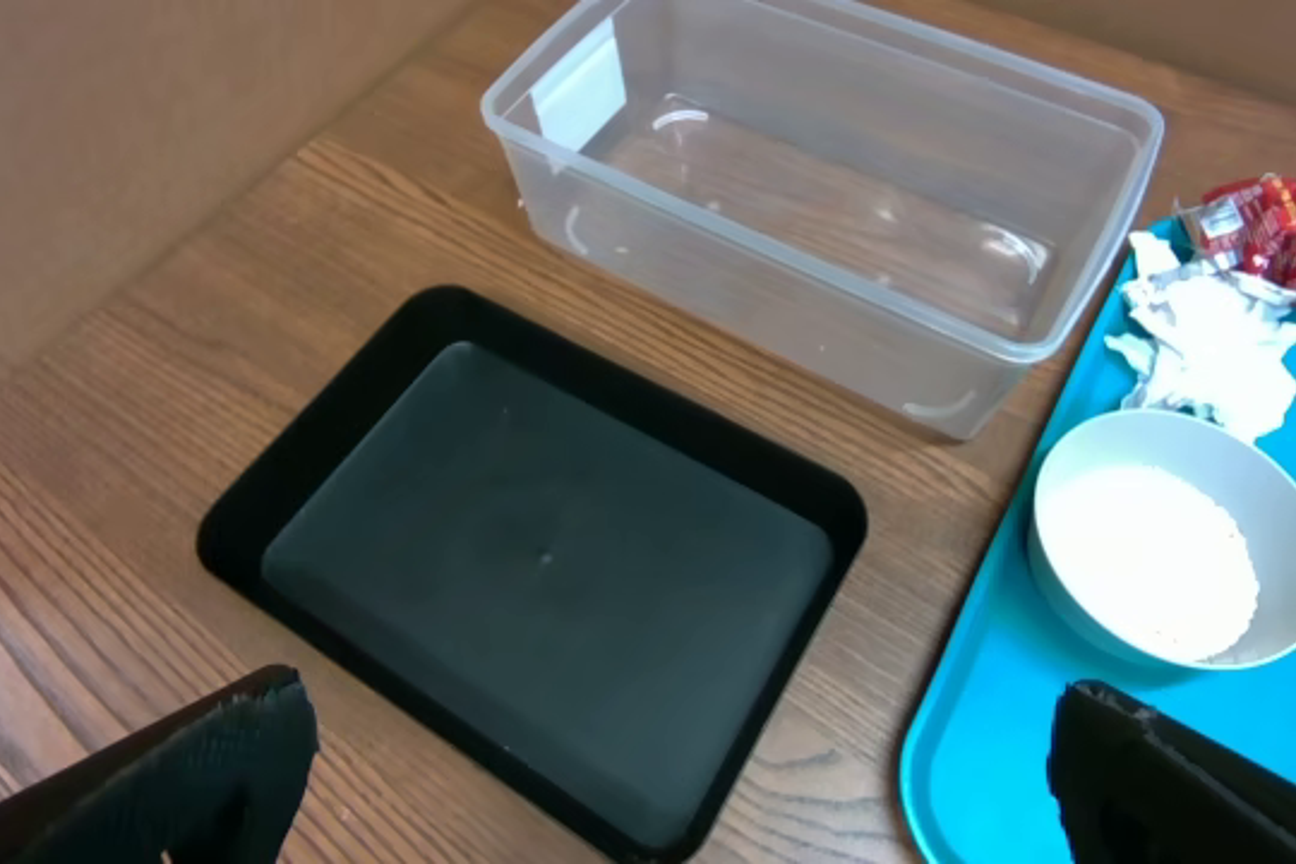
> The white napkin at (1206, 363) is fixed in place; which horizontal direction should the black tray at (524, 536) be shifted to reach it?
right
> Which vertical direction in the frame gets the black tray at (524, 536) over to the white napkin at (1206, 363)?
up
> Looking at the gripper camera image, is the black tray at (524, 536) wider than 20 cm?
yes
